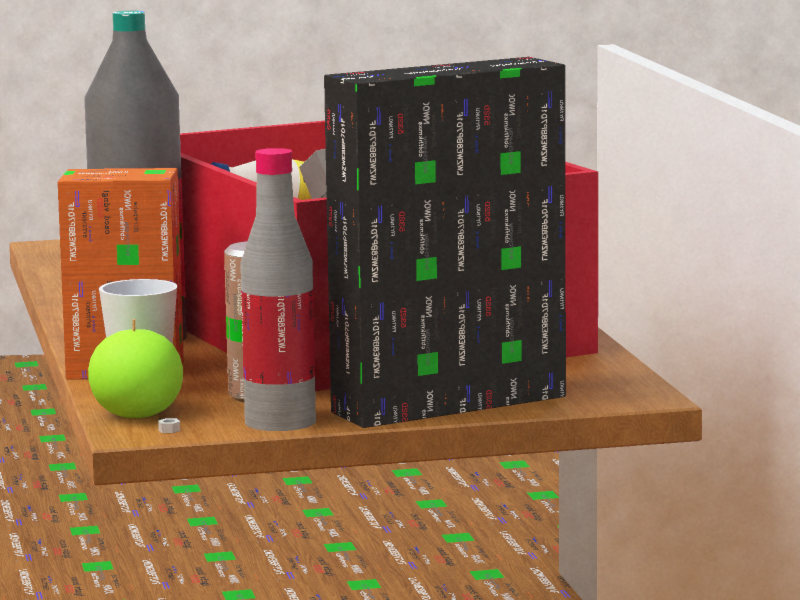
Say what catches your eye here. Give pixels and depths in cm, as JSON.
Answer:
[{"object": "nut", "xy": [169, 425], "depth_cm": 231.5}]

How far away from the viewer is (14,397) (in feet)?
16.552

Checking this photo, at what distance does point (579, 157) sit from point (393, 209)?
3049mm

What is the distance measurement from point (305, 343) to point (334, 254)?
80mm

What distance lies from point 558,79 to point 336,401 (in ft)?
1.085

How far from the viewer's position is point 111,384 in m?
2.331

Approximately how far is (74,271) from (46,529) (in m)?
1.839

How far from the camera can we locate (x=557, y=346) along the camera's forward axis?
94.47 inches

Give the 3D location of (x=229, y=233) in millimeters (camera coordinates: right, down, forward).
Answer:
(-156, -61, 2550)

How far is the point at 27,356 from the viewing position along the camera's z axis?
5349mm

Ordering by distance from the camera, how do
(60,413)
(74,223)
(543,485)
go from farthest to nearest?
(60,413) → (543,485) → (74,223)

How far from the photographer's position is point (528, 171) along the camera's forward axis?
2.352 metres

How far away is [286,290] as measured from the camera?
229.4 cm

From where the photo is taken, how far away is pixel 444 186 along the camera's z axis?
231.6cm

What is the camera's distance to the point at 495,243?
235.0 centimetres

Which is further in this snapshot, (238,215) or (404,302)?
(238,215)

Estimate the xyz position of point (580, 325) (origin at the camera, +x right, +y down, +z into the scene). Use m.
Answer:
(0.166, 0.023, 2.553)

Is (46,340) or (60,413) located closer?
(46,340)
